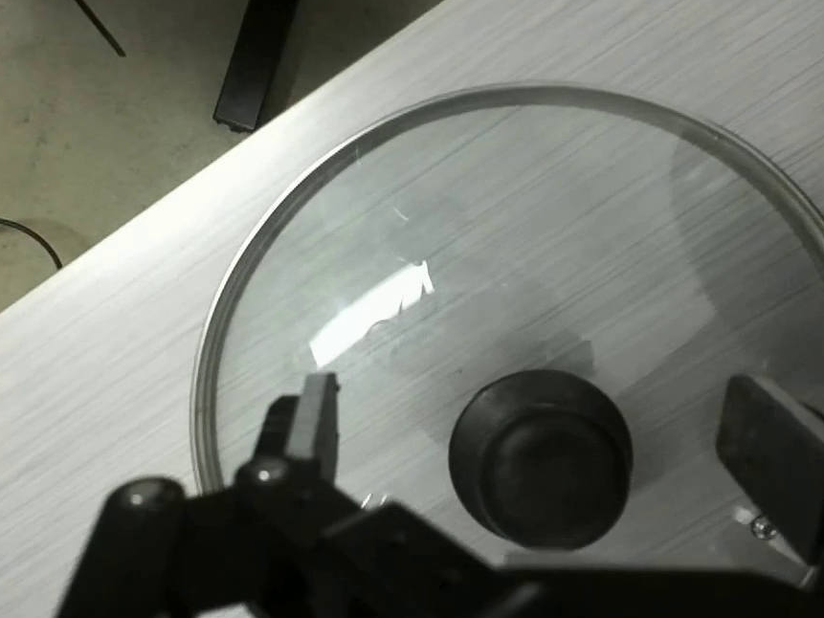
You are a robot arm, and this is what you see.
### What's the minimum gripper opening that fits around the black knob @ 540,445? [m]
0.058 m.

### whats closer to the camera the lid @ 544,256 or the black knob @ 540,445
The black knob.

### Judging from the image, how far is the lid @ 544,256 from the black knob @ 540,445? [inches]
3.0 in.

